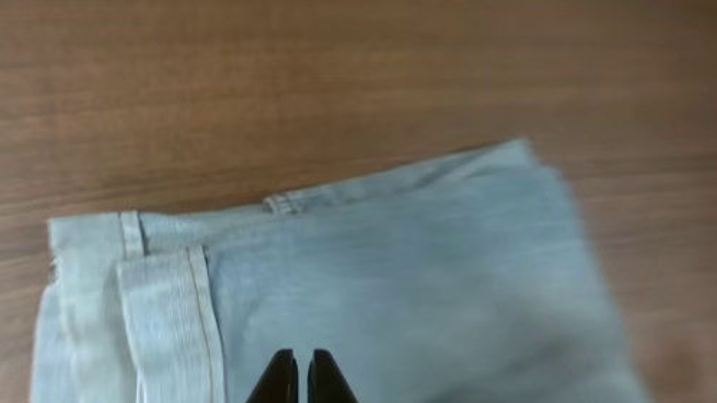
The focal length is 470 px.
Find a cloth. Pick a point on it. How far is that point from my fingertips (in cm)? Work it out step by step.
Where the fingertips would meet: at (302, 372), depth ≈ 9.5 cm
Cloth: at (413, 268), depth ≈ 25.9 cm
Forward = object depth - fingertip depth = 25.9 - 9.5 = 16.4 cm
Right of the fingertips ≈ 6.0 cm
Down from the fingertips ≈ 0.0 cm
Total distance = sqrt(forward^2 + right^2 + down^2) = sqrt(16.4^2 + 6.0^2 + 0.0^2) = 17.5 cm
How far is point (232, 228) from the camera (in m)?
0.24
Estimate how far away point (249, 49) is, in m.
0.26
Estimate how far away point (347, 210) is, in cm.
25.6
